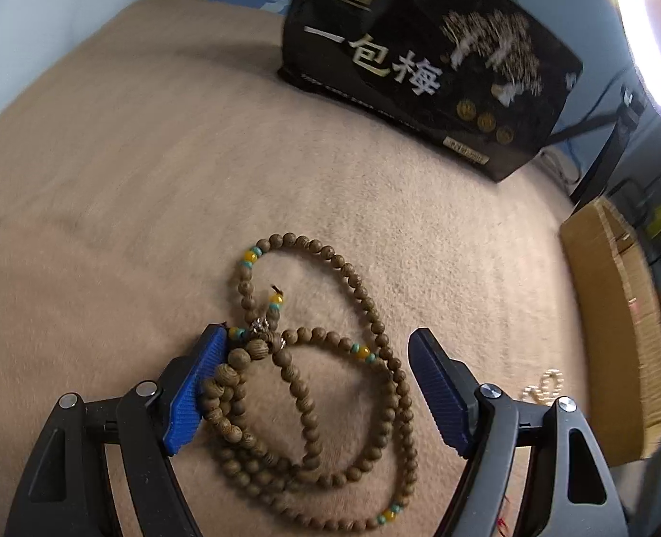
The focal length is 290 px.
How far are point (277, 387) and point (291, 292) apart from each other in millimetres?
42

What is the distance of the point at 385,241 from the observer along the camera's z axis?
0.158 meters

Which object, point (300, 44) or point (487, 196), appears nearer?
point (300, 44)

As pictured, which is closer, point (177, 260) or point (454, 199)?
point (177, 260)

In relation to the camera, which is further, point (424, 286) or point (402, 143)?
point (402, 143)

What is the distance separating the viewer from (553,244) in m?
0.230

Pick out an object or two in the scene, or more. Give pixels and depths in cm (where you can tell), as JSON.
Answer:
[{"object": "tan blanket", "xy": [124, 191], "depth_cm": 11.9}, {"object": "wooden bead string", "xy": [315, 430]}]

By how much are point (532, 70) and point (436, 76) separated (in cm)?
8.4

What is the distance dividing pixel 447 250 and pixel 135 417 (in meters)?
0.175

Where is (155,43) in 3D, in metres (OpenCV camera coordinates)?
(-0.167, -0.217, 0.183)

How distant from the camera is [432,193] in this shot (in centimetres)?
19.1

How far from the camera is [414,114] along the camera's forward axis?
0.201 metres

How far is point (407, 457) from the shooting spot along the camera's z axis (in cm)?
10.9

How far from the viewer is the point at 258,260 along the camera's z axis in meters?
0.130

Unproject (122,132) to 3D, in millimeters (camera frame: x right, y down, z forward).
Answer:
(-127, -82, 133)

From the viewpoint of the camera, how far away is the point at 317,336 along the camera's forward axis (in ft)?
0.397

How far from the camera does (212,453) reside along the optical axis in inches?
3.50

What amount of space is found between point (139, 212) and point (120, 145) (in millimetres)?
56
